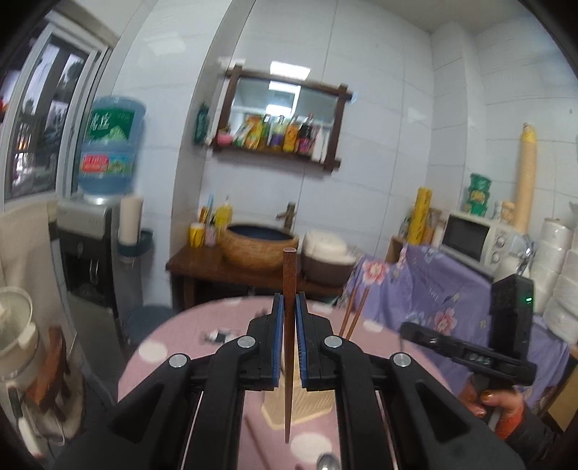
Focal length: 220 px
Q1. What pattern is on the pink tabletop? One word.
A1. Dots

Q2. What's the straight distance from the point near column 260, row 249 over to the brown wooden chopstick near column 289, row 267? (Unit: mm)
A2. Approximately 809 millimeters.

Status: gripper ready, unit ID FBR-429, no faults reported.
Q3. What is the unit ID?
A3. It's FBR-429.

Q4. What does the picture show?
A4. A gripper with black fingers is over a pink table holding a cream container of sticks, in a white-tiled kitchen.

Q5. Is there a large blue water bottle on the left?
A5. Yes, a large blue water bottle sits upright on the left.

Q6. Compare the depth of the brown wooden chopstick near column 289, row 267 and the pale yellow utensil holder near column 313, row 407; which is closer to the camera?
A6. The brown wooden chopstick is closer to the camera.

